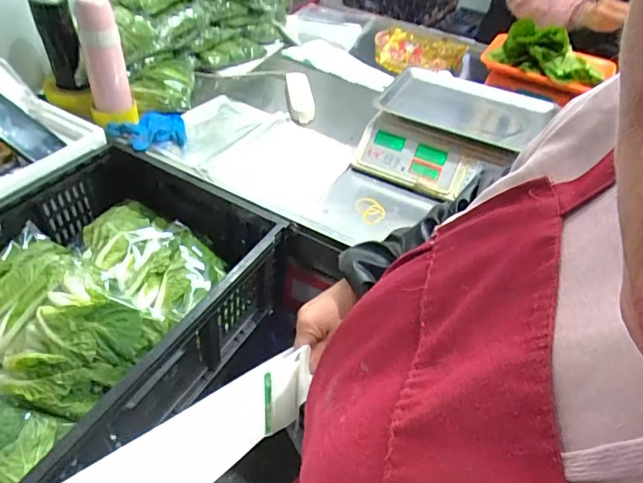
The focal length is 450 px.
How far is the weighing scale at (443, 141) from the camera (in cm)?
93.3
